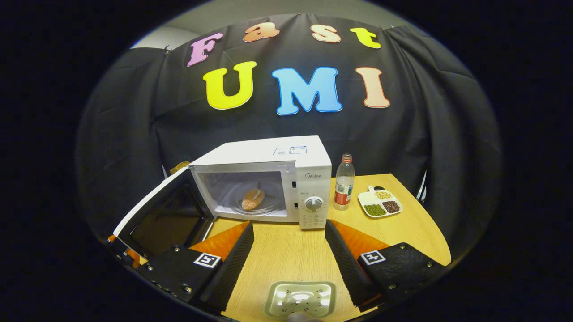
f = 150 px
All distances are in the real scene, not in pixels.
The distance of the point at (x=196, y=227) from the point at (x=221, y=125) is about 0.62 metres.
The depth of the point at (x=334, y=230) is 0.11 metres.
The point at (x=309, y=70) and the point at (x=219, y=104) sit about 0.53 metres from each other.
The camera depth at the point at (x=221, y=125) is 0.72 metres.
